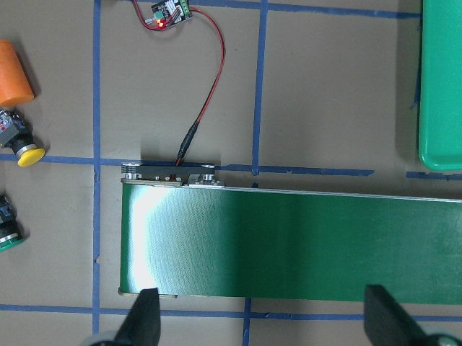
How distant is the yellow-capped button from the gripper fingertips? Tell me briefly.
approx 43.8 centimeters
